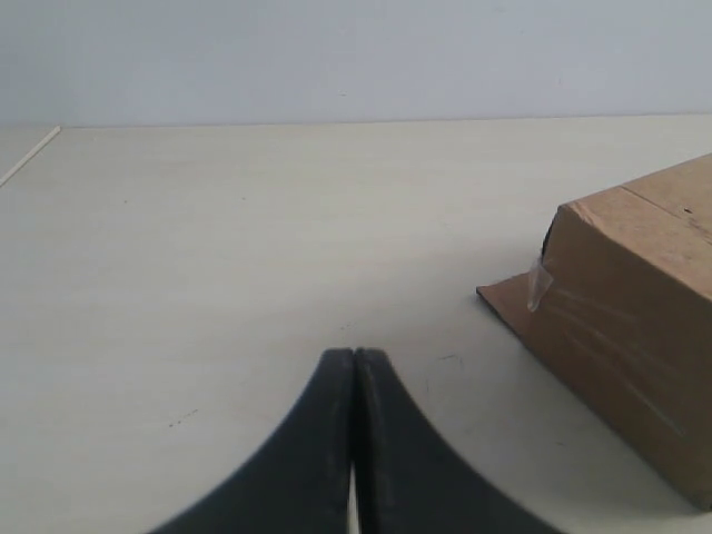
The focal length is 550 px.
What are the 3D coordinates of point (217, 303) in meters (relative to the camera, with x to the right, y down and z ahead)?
(-0.102, 0.046, 0.411)

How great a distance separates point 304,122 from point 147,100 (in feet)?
0.630

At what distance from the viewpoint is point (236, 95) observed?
0.668 metres

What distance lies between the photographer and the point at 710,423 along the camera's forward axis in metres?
0.249

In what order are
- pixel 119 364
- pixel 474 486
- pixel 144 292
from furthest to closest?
pixel 144 292
pixel 119 364
pixel 474 486

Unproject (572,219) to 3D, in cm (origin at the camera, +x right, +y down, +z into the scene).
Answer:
(11.9, -1.2, 30.0)

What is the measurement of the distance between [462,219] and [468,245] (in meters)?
0.040

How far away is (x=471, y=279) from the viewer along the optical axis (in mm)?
424

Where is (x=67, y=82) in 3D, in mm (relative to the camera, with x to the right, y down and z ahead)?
(-344, -191, 663)

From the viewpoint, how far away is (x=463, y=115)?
2.232 ft

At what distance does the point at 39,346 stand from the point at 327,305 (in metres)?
0.200

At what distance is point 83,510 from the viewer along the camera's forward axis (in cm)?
28.3

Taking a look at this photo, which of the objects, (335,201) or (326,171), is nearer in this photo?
(335,201)

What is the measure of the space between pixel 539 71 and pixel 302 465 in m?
0.655

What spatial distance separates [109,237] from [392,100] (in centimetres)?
36.1

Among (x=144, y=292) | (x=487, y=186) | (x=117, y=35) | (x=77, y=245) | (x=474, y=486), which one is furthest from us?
(x=117, y=35)

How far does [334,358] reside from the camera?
11.0cm

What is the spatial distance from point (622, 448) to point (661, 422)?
0.035 metres

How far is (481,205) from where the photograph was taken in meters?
0.515

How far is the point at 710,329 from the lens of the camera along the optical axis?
23.9 cm

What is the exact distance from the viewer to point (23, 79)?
2.170 feet

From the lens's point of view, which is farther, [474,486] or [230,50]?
[230,50]
